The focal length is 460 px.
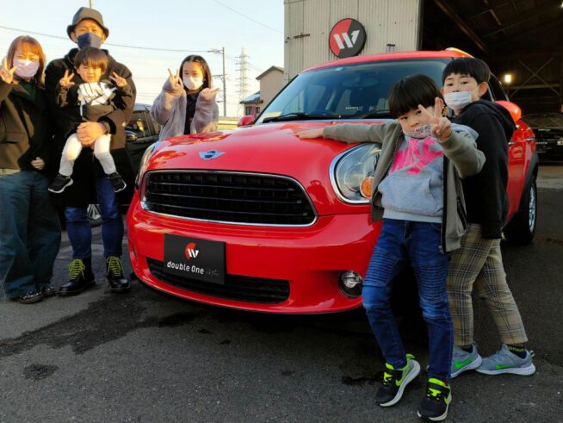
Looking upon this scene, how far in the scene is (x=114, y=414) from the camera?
181cm

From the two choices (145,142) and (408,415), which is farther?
(145,142)

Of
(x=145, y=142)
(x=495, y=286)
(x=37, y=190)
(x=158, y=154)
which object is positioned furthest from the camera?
(x=145, y=142)

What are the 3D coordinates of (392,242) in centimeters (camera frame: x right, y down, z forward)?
(44, 12, 181)

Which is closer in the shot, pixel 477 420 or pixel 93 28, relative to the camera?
pixel 477 420

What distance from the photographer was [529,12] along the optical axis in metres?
18.0

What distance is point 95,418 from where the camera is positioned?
179 centimetres

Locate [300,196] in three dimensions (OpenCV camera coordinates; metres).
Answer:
(0.08, -0.06, 2.02)

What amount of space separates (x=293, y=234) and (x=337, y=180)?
1.00 feet

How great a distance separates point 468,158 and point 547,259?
2.81m

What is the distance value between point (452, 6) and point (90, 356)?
1485cm

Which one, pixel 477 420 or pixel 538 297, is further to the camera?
pixel 538 297

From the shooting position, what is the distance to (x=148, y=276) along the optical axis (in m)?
2.52

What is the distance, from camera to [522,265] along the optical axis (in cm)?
368

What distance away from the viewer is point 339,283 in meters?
2.00

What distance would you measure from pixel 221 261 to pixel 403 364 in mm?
881

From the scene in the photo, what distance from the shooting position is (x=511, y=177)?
10.7ft

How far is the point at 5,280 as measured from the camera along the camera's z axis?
3021mm

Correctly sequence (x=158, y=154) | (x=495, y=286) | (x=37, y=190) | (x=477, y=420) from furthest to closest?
(x=37, y=190), (x=158, y=154), (x=495, y=286), (x=477, y=420)

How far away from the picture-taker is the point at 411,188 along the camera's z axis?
5.76ft

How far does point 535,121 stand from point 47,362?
1605cm

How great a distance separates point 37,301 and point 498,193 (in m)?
2.83

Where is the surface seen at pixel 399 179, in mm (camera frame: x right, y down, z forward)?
(456, -124, 1792)
